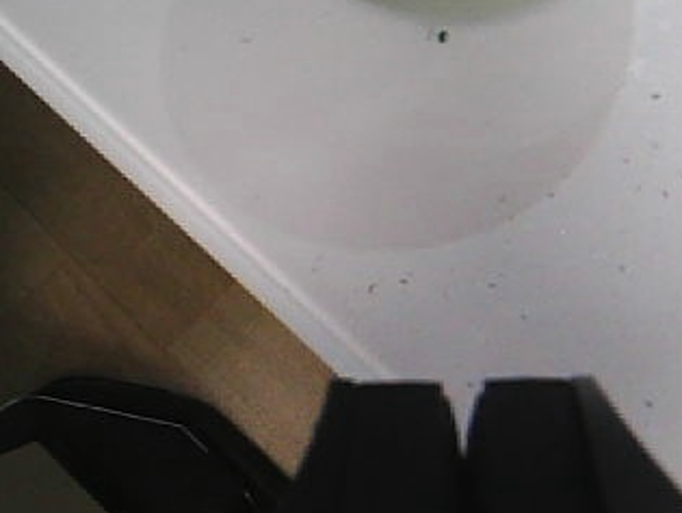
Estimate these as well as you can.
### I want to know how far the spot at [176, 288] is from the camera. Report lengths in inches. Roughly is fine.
Around 43 inches.

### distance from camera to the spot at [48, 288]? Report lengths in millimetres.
Around 1119 millimetres.

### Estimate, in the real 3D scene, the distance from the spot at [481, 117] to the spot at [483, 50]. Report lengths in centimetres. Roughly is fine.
Around 2 centimetres.

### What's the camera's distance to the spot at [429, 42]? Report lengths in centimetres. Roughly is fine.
Around 32 centimetres.

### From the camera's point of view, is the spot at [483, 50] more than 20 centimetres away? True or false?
True.

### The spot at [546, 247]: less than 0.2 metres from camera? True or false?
False.

